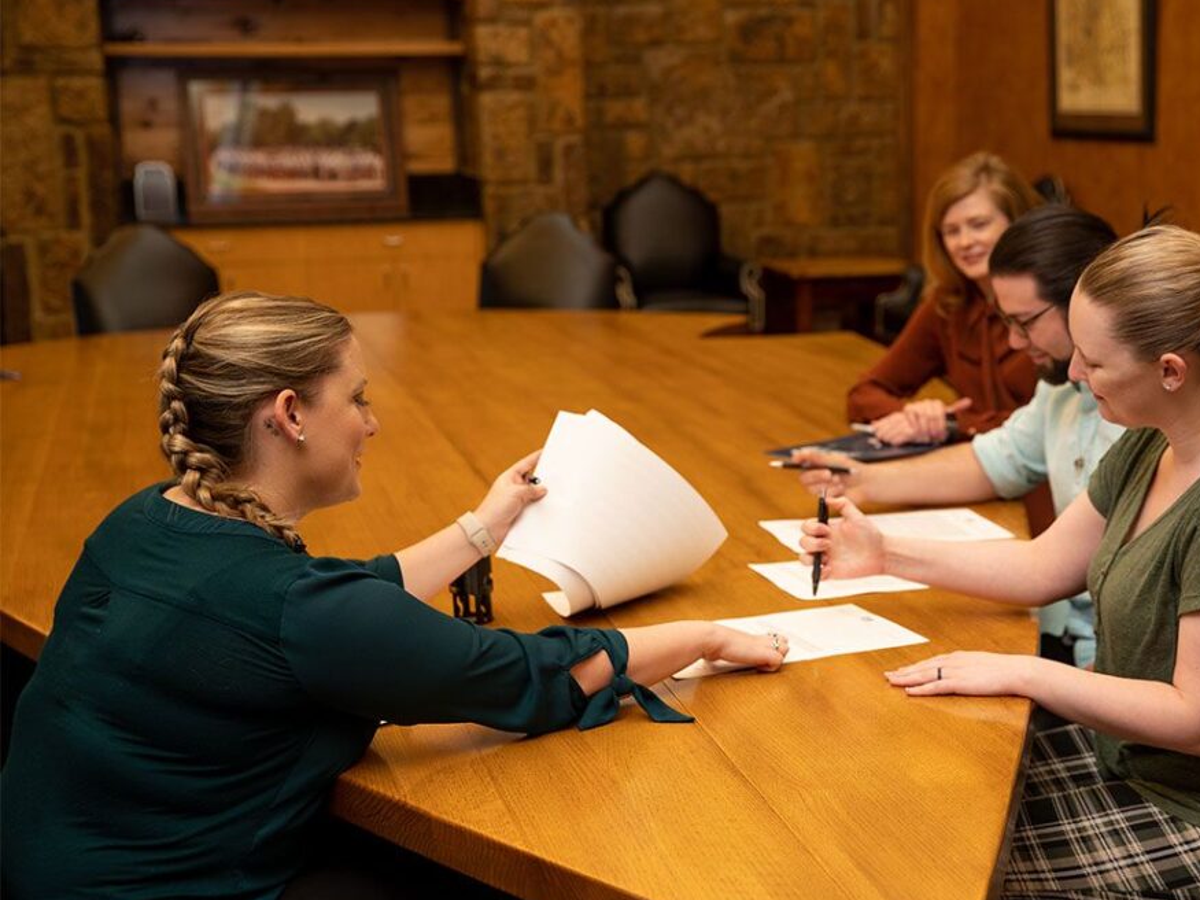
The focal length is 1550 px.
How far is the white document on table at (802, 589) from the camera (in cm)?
205.5
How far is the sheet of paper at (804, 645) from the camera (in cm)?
186.6
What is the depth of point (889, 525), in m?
2.329
